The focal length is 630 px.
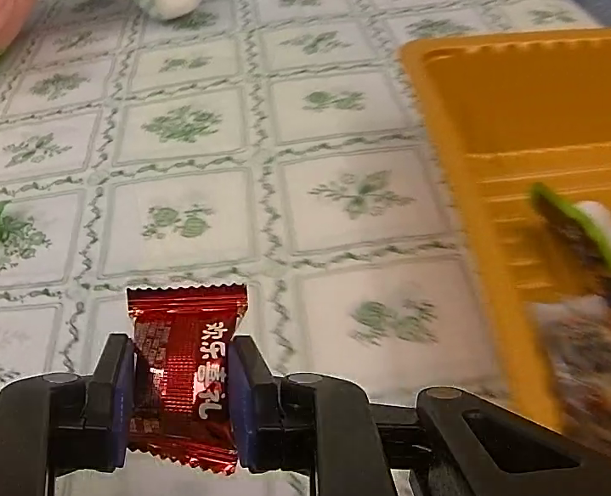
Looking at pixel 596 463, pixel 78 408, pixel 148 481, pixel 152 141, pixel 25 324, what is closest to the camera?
pixel 596 463

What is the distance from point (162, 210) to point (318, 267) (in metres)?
0.096

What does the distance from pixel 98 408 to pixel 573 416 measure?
0.177 m

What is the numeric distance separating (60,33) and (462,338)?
458 mm

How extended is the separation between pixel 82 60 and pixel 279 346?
13.10 inches

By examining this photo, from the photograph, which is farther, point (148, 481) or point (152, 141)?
point (152, 141)

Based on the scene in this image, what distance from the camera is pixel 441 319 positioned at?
0.277m

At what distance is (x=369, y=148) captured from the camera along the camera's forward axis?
363 mm

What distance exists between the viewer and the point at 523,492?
0.068m

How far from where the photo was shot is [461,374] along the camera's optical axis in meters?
0.256

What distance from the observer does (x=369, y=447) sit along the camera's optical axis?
80 mm

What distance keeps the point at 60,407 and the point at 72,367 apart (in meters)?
0.194

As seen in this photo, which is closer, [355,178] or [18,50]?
[355,178]

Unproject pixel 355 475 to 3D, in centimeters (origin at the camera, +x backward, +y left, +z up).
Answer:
(-7.3, -0.7, -2.7)

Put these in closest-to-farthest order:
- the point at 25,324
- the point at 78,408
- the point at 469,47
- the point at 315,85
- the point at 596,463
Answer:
the point at 596,463 < the point at 78,408 < the point at 25,324 < the point at 469,47 < the point at 315,85

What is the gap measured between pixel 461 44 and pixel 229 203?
0.153 metres

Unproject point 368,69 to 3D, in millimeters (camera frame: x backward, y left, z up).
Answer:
(-426, -46, 121)

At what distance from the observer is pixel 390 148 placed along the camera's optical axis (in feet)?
1.189

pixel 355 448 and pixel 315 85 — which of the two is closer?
pixel 355 448

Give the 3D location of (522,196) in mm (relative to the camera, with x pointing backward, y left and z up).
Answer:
(-329, -118, 25)

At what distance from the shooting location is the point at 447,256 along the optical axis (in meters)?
0.303

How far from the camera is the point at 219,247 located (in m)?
0.319

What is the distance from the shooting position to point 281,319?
0.929ft
